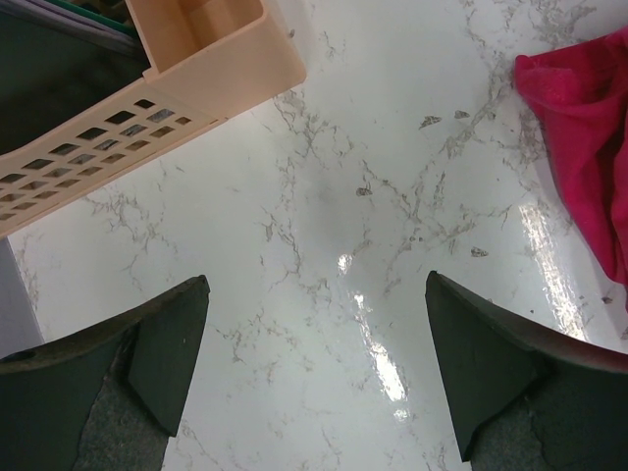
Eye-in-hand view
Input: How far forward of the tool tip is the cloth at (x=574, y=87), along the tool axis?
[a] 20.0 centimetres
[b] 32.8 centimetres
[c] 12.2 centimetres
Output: c
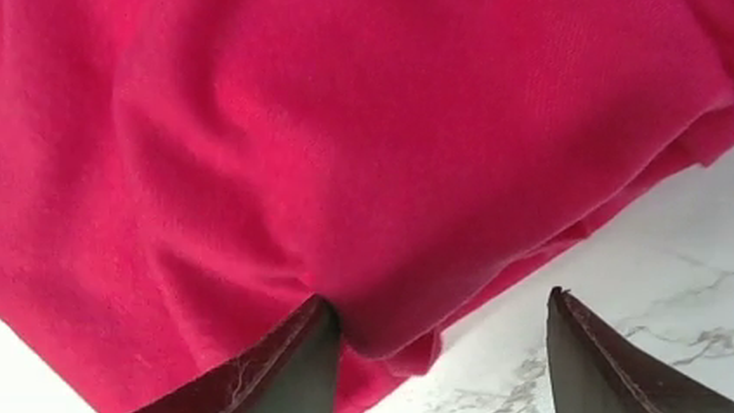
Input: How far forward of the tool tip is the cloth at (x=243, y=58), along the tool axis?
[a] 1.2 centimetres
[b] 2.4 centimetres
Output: b
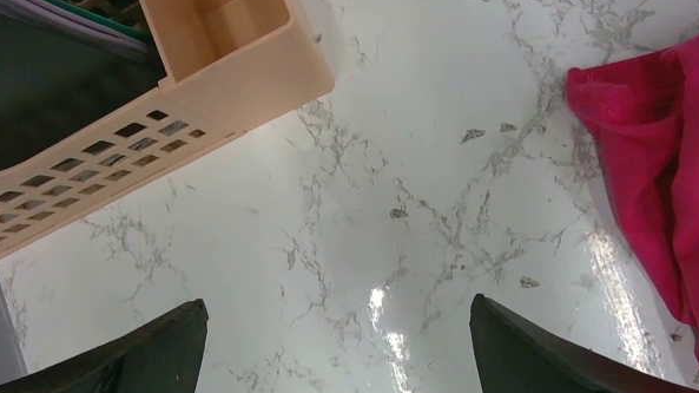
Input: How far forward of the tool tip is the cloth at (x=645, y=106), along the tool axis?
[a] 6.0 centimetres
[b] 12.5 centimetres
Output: b
